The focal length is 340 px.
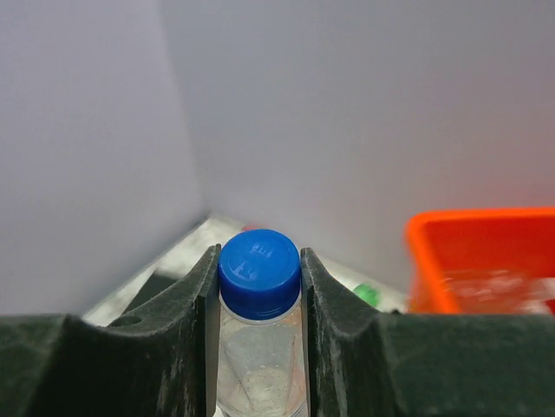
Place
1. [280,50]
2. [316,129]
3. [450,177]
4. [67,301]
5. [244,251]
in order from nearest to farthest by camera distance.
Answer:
[244,251] < [450,177] < [280,50] < [316,129] < [67,301]

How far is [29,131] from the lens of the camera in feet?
2.019

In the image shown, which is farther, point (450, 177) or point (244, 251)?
point (450, 177)

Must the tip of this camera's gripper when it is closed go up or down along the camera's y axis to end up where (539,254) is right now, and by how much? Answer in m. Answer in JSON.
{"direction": "down", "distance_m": 0.042}

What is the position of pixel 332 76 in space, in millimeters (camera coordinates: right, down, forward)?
(97, -249, 630)

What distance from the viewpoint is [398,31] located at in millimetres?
528

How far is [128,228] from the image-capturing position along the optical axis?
0.871 metres

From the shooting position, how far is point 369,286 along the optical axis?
2.707ft

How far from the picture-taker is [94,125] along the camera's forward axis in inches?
28.07

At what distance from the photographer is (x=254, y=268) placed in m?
0.124

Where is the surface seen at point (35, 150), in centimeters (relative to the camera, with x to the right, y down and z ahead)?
(-46.2, -11.4, 63.3)

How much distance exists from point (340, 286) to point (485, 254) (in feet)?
1.511

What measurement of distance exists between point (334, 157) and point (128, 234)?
55.8 centimetres

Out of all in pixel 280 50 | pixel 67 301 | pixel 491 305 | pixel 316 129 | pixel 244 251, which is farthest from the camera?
pixel 67 301

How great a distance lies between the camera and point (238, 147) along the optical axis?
2.868 ft

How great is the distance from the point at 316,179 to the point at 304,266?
67.6cm

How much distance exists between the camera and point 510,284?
1.492ft

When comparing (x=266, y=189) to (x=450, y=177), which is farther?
(x=266, y=189)

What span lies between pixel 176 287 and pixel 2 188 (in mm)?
695

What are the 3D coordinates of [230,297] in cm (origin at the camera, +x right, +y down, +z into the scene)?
(-1.8, 3.1, 12.3)

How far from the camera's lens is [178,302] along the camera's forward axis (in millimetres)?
88

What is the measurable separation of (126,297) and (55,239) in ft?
0.701

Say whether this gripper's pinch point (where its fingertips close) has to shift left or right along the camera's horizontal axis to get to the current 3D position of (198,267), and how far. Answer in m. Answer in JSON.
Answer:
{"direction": "left", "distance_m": 0.023}

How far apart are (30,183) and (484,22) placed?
80.8 cm

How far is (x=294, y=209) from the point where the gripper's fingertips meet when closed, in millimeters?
739

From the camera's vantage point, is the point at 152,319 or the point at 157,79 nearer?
the point at 152,319

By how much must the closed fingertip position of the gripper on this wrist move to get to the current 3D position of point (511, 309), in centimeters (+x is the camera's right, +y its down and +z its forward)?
(31.3, 11.2, 29.8)
